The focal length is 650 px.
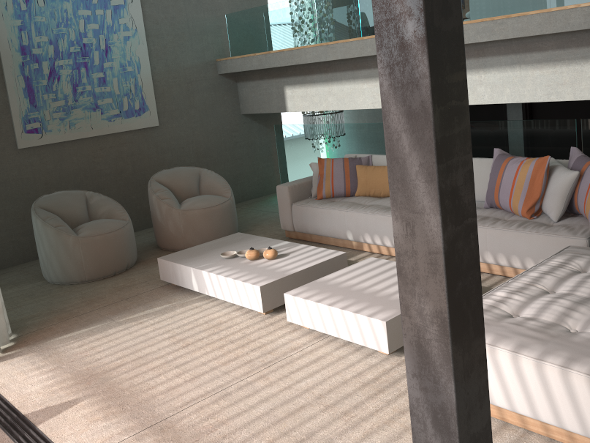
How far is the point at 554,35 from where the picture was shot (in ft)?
17.6

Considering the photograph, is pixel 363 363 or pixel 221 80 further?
pixel 221 80

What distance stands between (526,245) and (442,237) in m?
3.71

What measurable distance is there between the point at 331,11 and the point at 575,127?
2.83 metres

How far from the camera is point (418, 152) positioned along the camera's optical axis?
1.24 meters

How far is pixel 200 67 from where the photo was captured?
8284mm

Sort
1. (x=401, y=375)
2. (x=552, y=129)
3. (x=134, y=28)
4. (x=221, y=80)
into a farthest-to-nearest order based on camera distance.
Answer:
(x=221, y=80) → (x=134, y=28) → (x=552, y=129) → (x=401, y=375)

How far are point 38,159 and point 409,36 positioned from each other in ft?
21.6

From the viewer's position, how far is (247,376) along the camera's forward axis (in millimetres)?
3865

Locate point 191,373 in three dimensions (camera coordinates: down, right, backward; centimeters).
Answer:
(92, -63, -399)

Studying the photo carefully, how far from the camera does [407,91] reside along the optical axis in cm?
122

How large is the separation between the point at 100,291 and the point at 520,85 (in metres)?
4.15

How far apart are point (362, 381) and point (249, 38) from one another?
18.4ft

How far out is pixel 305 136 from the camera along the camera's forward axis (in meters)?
8.69

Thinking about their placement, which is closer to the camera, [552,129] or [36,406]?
[36,406]

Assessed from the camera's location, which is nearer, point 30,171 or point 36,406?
point 36,406

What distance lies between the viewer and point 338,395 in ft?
11.6

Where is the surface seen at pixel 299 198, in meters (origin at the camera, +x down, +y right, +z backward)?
(-0.24, 0.05, -6.65)

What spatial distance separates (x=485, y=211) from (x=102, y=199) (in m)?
3.79

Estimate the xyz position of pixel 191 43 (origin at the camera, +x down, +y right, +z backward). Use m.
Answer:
(-2.28, -1.33, -8.15)

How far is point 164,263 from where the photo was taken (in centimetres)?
561

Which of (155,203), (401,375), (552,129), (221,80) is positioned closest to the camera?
(401,375)

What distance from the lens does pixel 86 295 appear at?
18.8ft
